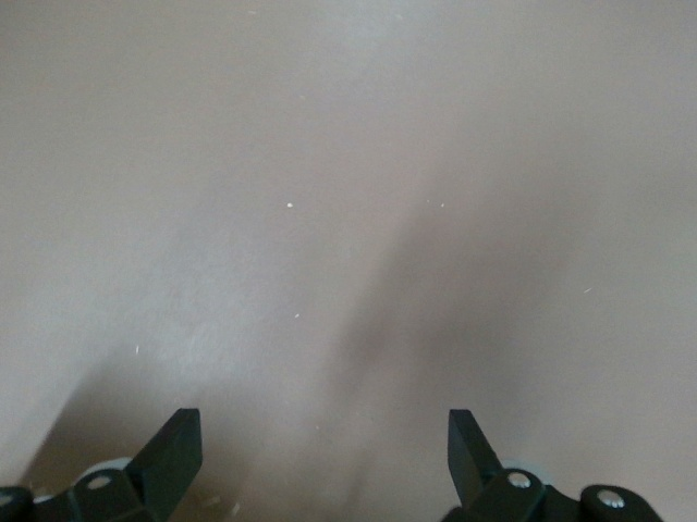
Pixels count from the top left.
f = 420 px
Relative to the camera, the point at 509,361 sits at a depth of 41.4 cm.
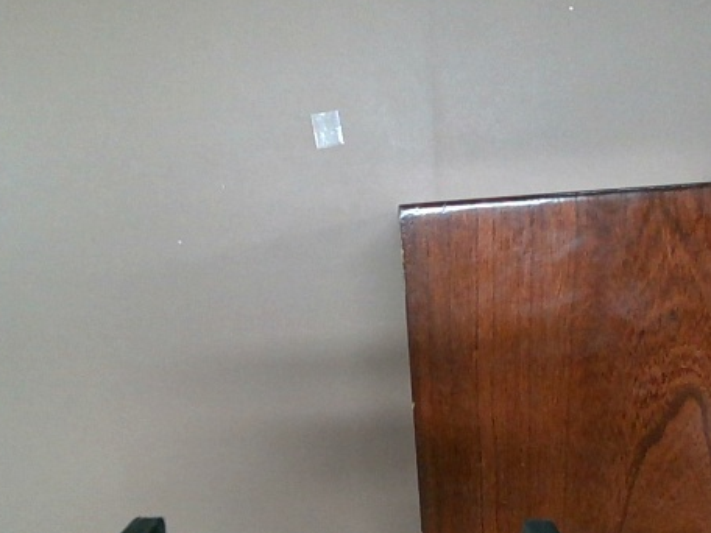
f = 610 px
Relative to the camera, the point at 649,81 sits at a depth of 51.7 cm.
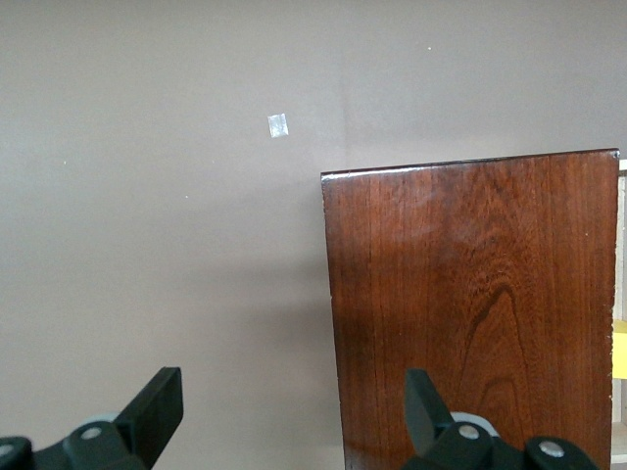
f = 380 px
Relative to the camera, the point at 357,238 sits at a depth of 34.5 cm.
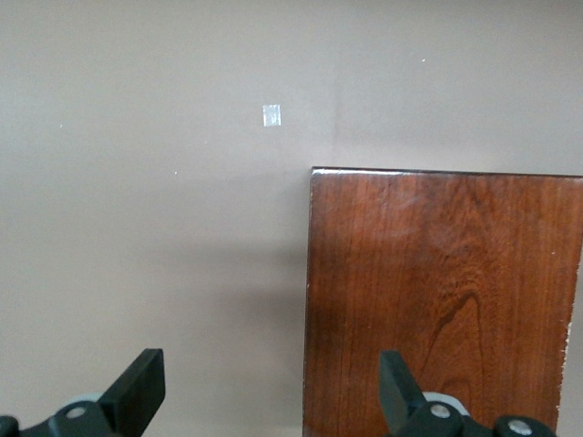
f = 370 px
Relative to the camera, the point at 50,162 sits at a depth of 55.8 cm.
